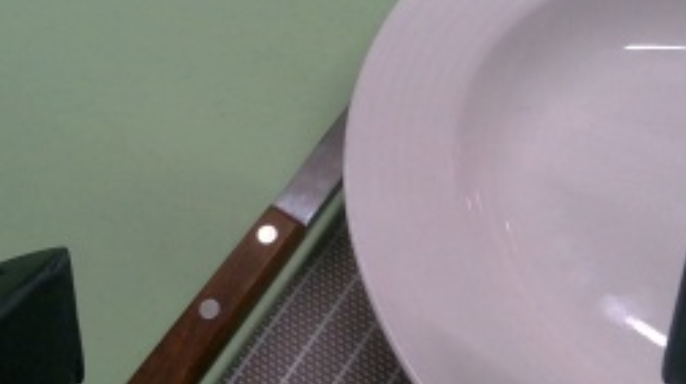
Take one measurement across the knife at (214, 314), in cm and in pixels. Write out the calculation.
Physical size ≈ 1.6 cm
Endpoints: (193, 297), (236, 331)
Apparent size = √((236 − 193)² + (331 − 297)²) = 55 px
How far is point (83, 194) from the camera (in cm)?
20.0
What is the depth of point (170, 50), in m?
0.222
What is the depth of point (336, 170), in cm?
18.6
